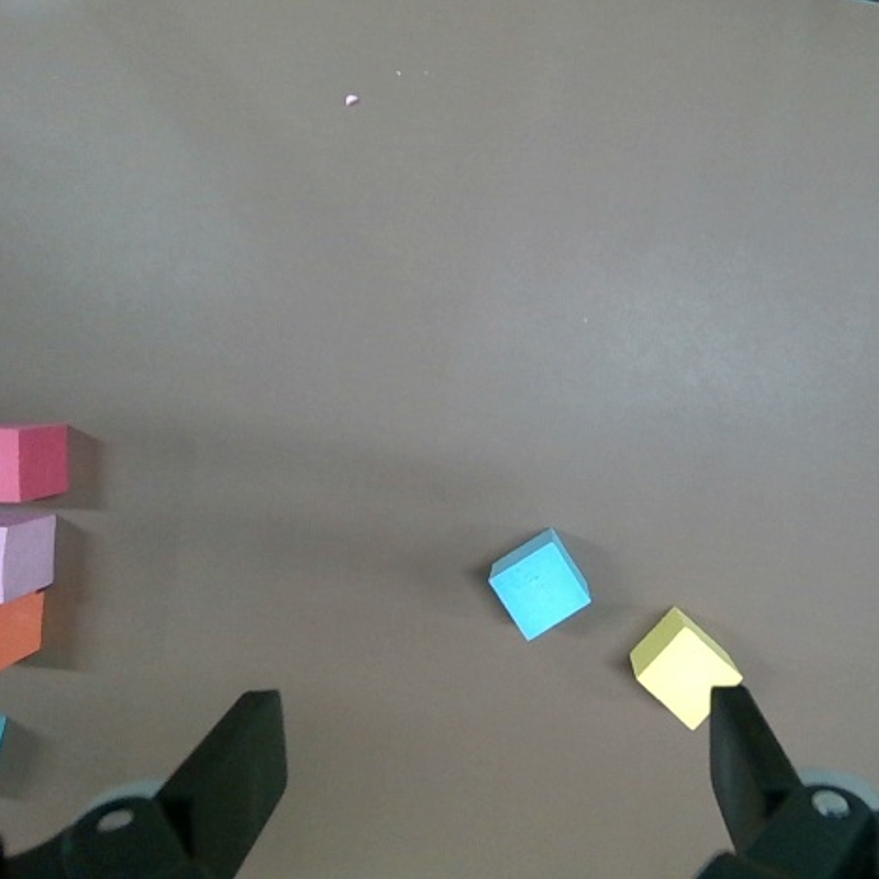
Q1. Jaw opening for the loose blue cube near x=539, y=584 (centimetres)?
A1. That'd be about 6.6 centimetres.

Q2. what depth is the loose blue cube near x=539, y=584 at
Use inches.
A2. Roughly 22.6 inches from the viewpoint.

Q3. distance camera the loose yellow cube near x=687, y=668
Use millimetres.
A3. Estimated at 573 millimetres.

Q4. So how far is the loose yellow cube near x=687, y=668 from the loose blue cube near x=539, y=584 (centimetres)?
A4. Around 13.5 centimetres, point to point.

